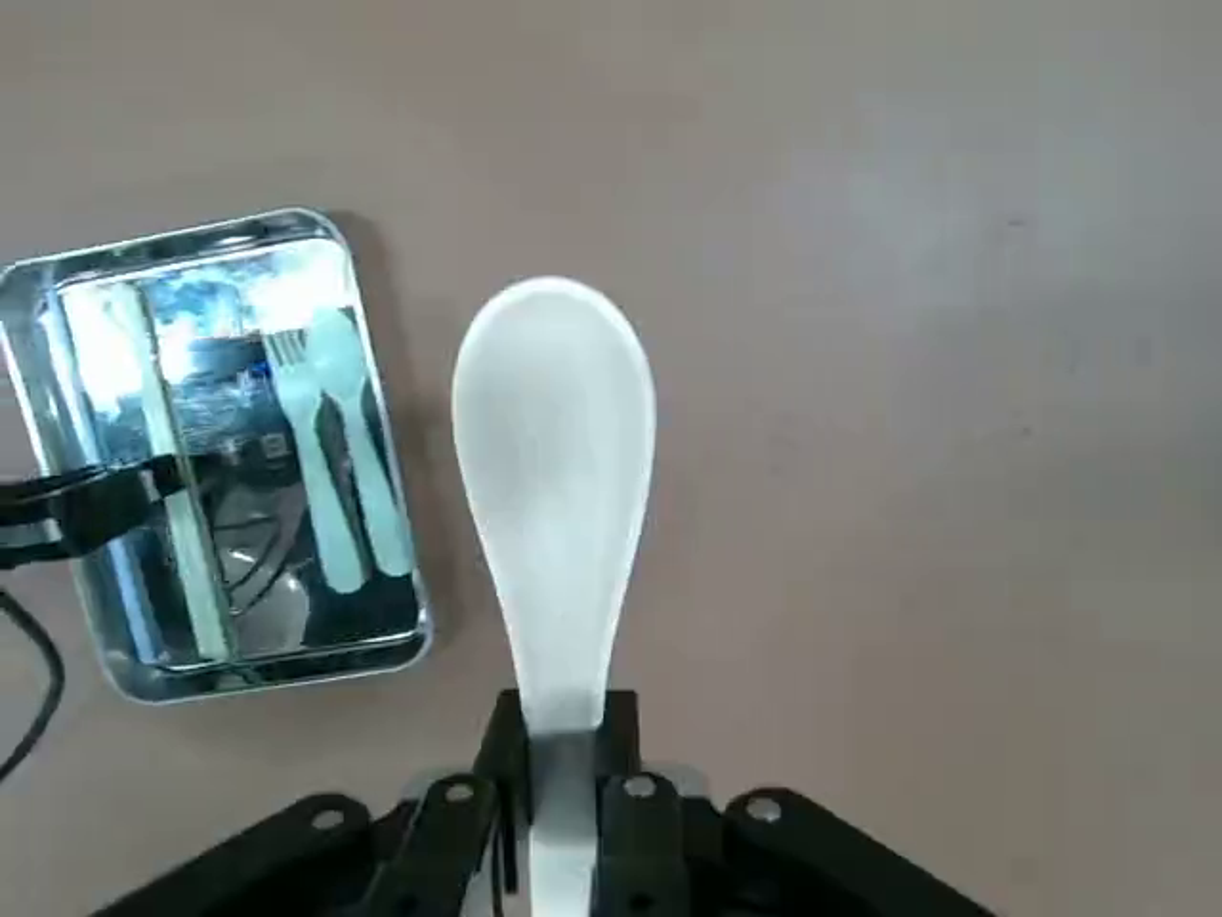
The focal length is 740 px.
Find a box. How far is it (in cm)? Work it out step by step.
Pixel: (191, 237)
Edge pixels: (164, 234), (263, 687)
Span in the image = sqrt((263 - 164)^2 + (687 - 234)^2) = 464 px
Physical span: about 27.0 cm
Distance from the camera = focal length * physical span / span in the image = 740 * 27.0 / 464 = 43.1 cm
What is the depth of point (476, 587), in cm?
44.2
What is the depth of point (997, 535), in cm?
42.1
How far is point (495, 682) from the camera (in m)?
0.453
